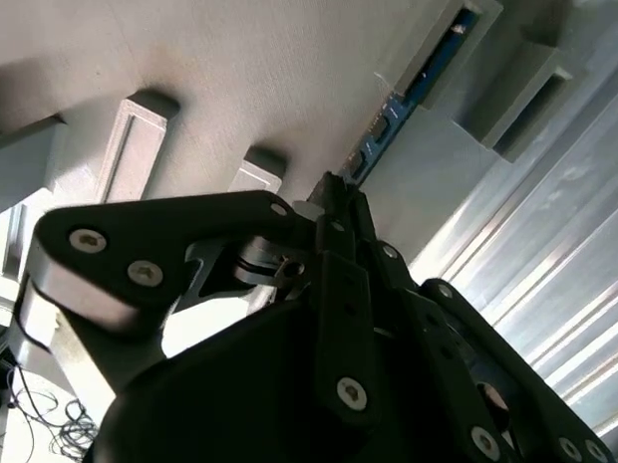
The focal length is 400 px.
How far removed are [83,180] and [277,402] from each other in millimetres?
147

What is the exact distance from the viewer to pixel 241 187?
0.525ft

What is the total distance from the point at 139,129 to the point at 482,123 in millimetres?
125

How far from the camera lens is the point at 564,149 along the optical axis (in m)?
0.16

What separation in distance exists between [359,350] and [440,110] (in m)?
0.11

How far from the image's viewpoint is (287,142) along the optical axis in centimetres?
15.8

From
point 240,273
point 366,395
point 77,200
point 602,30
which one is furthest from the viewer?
point 77,200

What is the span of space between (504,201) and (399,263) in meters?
0.08

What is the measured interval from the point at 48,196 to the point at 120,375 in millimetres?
143

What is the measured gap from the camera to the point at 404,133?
0.15m

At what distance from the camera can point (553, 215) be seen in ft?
0.58

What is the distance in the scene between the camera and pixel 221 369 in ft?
0.22

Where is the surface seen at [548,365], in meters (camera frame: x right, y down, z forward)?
(0.138, 0.078, 0.226)

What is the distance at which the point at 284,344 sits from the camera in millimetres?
79

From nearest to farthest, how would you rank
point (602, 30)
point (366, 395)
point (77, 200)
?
point (366, 395), point (602, 30), point (77, 200)

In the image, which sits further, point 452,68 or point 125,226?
point 452,68

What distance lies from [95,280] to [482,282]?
0.18 m

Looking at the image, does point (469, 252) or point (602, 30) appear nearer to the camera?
point (602, 30)

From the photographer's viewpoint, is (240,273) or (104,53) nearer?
(240,273)

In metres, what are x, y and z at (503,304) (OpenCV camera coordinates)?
(0.101, 0.038, 0.204)

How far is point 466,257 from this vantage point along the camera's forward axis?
0.622ft

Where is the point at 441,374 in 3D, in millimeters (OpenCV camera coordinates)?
(26, 28, 77)

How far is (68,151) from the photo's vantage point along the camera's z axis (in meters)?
0.16
